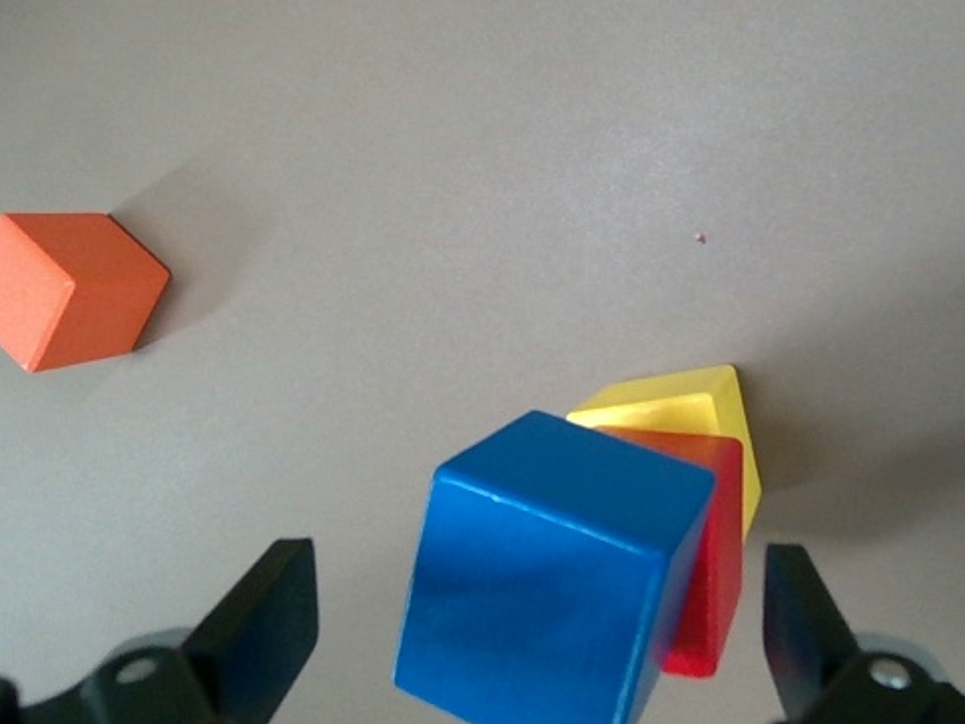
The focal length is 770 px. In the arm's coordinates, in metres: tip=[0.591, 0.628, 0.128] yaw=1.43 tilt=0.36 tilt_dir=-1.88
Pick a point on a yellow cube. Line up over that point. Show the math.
Yellow cube: pixel (688, 401)
Going straight down, the gripper lands at: (548, 565)
Gap right in the image ~ 0.012 m
Gap up in the image ~ 0.019 m
Image right, in the arm's axes = (cos(yaw), sin(yaw)) = (cos(1.43), sin(1.43)) = (0.140, 0.990)
Image up, in the arm's axes = (-sin(yaw), cos(yaw)) = (-0.990, 0.140)
Move = gap right * image right + gap up * image up = 0.012 * (0.140, 0.990) + 0.019 * (-0.990, 0.140) = (-0.017, 0.015) m
Target = tip + move = (0.591, 0.628) + (-0.017, 0.015) = (0.574, 0.643) m
Length of the move = sqrt((-0.017)**2 + 0.015**2) = 0.023 m
Already lined up (within 0.02 m)? 0.023 >= 0.02, so no
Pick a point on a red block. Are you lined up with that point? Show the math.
Red block: pixel (64, 290)
Going straight down, the gripper lands at: (548, 565)
Gap right in the image ~ -0.251 m
Gap up in the image ~ 0.051 m
Image right, in the arm's axes = (cos(yaw), sin(yaw)) = (cos(1.43), sin(1.43)) = (0.140, 0.990)
Image up, in the arm's axes = (-sin(yaw), cos(yaw)) = (-0.990, 0.140)
Move = gap right * image right + gap up * image up = -0.251 * (0.140, 0.990) + 0.051 * (-0.990, 0.140) = (-0.086, -0.241) m
Target = tip + move = (0.591, 0.628) + (-0.086, -0.241) = (0.505, 0.387) m
Length of the move = sqrt((-0.086)**2 + (-0.241)**2) = 0.256 m
Lined up (within 0.02 m)? 0.256 >= 0.02, so no
